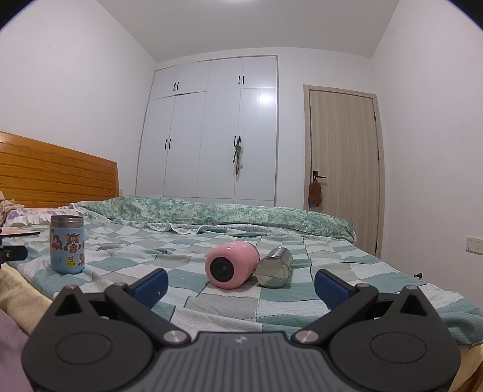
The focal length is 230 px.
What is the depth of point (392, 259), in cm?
194.1
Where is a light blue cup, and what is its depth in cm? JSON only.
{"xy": [68, 259], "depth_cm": 33.8}
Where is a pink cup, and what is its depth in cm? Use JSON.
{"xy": [230, 263], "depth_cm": 38.6}
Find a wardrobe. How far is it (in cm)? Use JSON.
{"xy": [203, 106], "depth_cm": 248.7}
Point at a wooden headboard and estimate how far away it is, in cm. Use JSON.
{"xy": [89, 175], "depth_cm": 175.4}
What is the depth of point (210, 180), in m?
2.480
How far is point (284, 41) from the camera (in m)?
2.177
